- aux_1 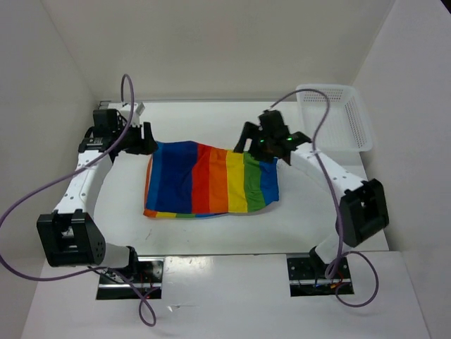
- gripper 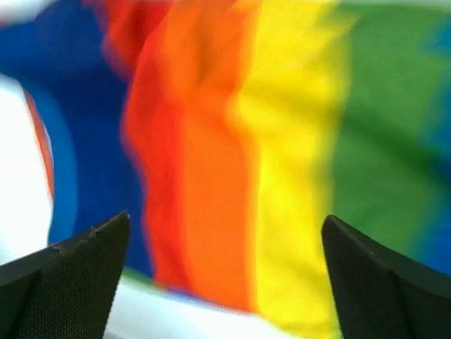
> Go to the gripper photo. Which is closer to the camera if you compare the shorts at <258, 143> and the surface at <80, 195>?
the shorts at <258, 143>
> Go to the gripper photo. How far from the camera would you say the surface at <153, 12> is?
26.6 centimetres
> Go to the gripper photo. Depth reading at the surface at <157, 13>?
26.3 centimetres
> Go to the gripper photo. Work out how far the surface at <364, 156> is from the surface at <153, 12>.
18.3 centimetres
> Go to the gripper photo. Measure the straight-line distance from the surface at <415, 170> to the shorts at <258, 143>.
10.7 centimetres
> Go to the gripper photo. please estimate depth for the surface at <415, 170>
20.3 centimetres
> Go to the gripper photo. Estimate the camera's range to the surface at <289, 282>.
27.6 centimetres
